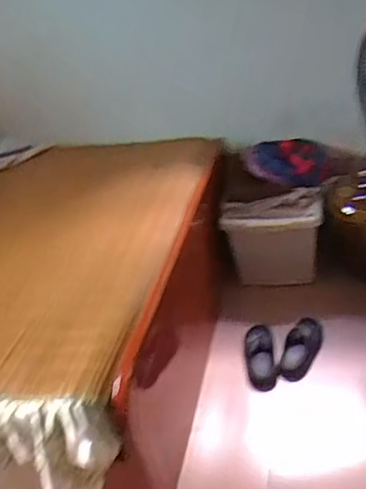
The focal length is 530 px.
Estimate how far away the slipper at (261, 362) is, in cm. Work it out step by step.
Edge pixels: (254, 325), (266, 392)
Real size across the line of sight ≈ 23.7 cm
Size in pixels = √((266 - 254)² + (392 - 325)²) = 68 px
Depth = focal length · real size / size in pixels = 530 · 23.7 / 68 = 184.7 cm
